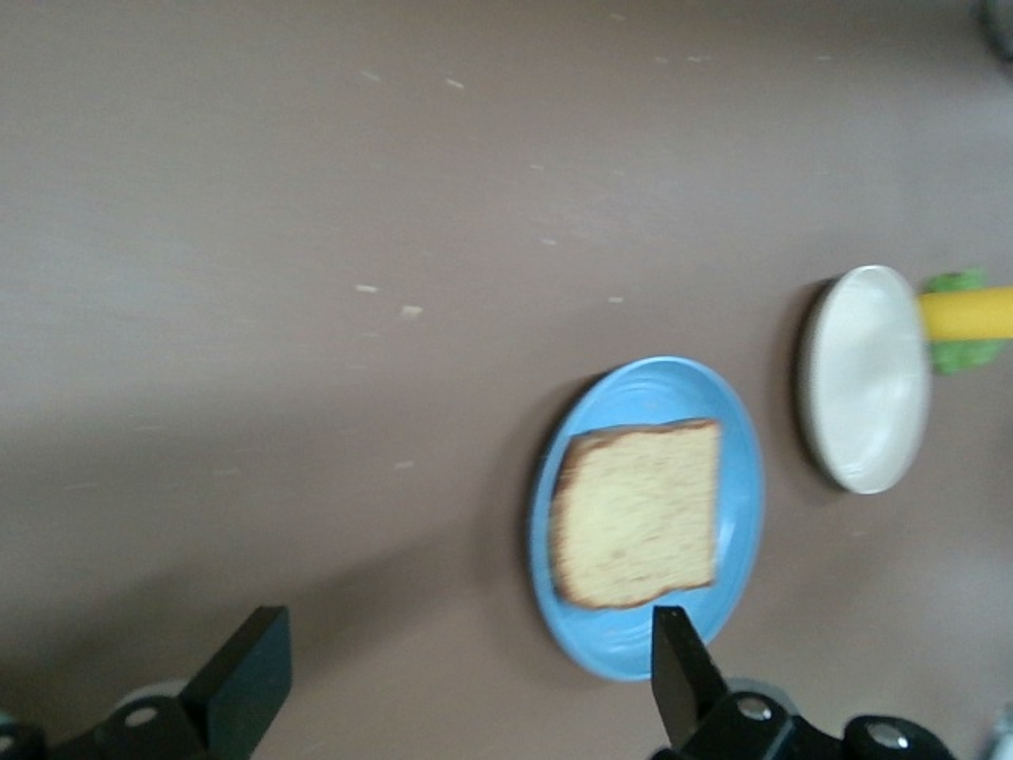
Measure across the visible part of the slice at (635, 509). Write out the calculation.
Actual size ≈ 11.0 cm
Edges: (635, 426), (635, 605)
Apparent size = 605 − 426 = 179 px
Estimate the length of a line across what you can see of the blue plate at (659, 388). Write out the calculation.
Actual size ≈ 20.2 cm
Edges: (645, 358), (645, 678)
Apparent size = 678 − 358 = 320 px
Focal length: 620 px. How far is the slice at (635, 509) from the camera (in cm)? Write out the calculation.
Distance = focal length × actual size / apparent size = 620 × 11.0 / 179 = 38.1 cm
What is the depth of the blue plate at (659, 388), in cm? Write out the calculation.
Distance = focal length × actual size / apparent size = 620 × 20.2 / 320 = 39.1 cm
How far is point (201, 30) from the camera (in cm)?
24.4
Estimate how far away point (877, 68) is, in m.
0.62
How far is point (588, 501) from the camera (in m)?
0.34
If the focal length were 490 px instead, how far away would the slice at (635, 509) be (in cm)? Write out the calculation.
Distance = focal length × actual size / apparent size = 490 × 11.0 / 179 = 30.1 cm
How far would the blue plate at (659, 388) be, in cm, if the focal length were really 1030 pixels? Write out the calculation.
Distance = focal length × actual size / apparent size = 1030 × 20.2 / 320 = 65.0 cm
